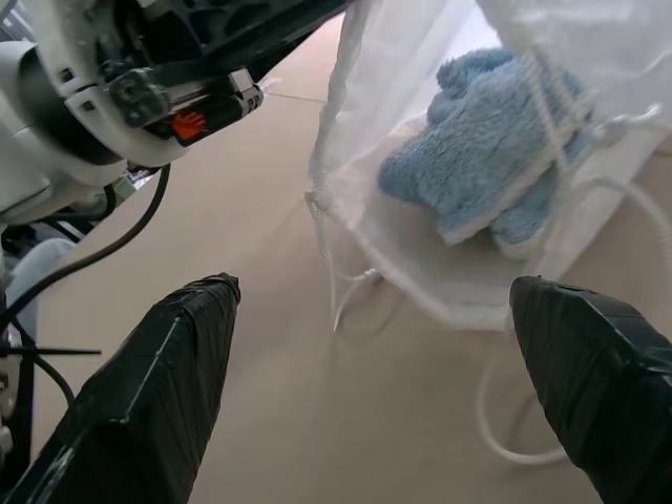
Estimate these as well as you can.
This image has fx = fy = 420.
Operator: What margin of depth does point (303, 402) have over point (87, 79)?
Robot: 8 cm
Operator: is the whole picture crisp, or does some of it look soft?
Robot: some of it looks soft, with parts of the bag and its cords a bit blurry.
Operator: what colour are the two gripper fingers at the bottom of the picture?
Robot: the gripper fingers are black.
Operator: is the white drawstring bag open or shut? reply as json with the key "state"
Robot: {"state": "open"}
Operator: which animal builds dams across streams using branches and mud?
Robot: beavers build dams out of branches and mud.
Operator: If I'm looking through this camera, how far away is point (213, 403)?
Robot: 8 cm
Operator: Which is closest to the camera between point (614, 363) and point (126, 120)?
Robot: point (614, 363)
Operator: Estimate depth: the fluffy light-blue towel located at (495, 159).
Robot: 17 cm
